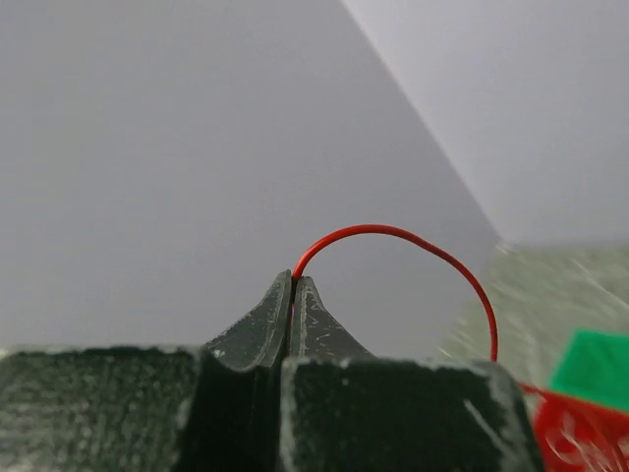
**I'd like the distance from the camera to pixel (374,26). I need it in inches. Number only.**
32.9

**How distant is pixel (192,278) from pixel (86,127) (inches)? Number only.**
11.6

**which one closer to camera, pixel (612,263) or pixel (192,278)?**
pixel (192,278)

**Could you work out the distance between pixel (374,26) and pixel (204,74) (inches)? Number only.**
15.6

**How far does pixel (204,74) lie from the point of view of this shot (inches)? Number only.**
27.4

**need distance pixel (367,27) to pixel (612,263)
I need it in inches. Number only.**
28.3

